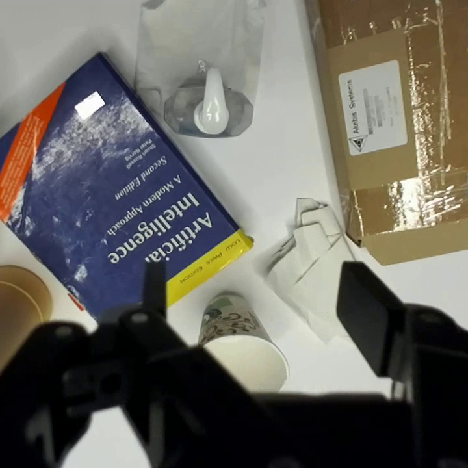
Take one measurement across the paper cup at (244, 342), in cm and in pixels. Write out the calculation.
True span ≈ 11.2 cm
Edges: (206, 308), (286, 380)
Span in the image = √((286 − 206)² + (380 − 308)²) = 108 px
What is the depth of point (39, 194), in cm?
46.3
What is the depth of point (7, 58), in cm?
46.8
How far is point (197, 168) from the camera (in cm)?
49.4
